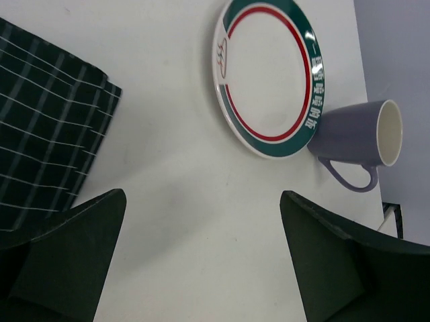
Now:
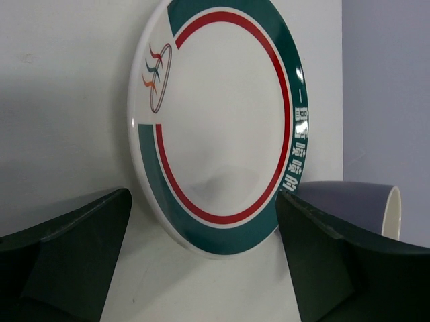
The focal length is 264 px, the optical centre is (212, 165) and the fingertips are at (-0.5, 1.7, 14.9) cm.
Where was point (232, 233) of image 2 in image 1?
[277, 146]
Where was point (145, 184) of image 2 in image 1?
[227, 117]
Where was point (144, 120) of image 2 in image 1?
[220, 82]
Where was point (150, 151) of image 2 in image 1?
[225, 99]
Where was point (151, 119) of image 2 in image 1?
[222, 81]
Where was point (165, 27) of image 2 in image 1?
[222, 29]
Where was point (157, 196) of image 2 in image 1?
[232, 122]
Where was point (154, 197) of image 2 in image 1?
[231, 122]
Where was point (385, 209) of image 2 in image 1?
[377, 119]
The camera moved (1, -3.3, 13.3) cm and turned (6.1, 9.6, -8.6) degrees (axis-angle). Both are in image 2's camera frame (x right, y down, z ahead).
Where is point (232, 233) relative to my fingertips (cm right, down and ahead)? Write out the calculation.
Match in image 1: (277, 146)
Lens distortion: small
With the camera's turn undone = (277, 146) rotated by (-6.1, -9.6, 8.6) degrees = (232, 181)
Shift in y = 181 - 233 = -52 px
Pixels from centre = 181 - 165 = 16 px
Depth = (focal length · move down - pixels from centre · move ahead) / shift = (264 · (-3.3) - 16 · 13.3) / (-52) = (-871.2 - 212.8) / (-52) = -1084 / (-52) = 20.8 cm
Right of the camera = (x - centre x) · depth / focal length = (232 - 212) · 20.8 / 264 = 1.6 cm
Down from the camera = (y - centre y) · depth / focal length = (233 - 165) · 20.8 / 264 = 5.4 cm
From the fingertips = (right, down, depth) - fingertips = (1.6, 5.4, 20.8) - (-0.5, 1.7, 14.9) = (2.1, 3.7, 5.9) cm
If I closed now, would that point be between the fingertips? no
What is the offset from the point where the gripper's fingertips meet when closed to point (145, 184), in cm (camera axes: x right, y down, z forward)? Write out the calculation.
Match in image 1: (227, 117)
Lens distortion: small
With the camera's turn undone = (227, 117) rotated by (-6.1, -9.6, 8.6) degrees = (188, 145)
Shift in x = 188 - 145 = 43 px
Pixels from centre = 188 - 212 = -24 px
Depth = (focal length · move right - pixels from centre · move ahead) / shift = (264 · 1 - (-24) · 13.3) / 43 = (264 - (-319.2)) / 43 = 583.2 / 43 = 13.6 cm
Right of the camera = (x - centre x) · depth / focal length = (145 - 212) · 13.6 / 264 = -3.5 cm
Down from the camera = (y - centre y) · depth / focal length = (184 - 165) · 13.6 / 264 = 1.0 cm
From the fingertips = (right, down, depth) - fingertips = (-3.5, 1.0, 13.6) - (-0.5, 1.7, 14.9) = (-3.0, -0.7, -1.3) cm
If I closed now, would that point be between the fingertips? maybe
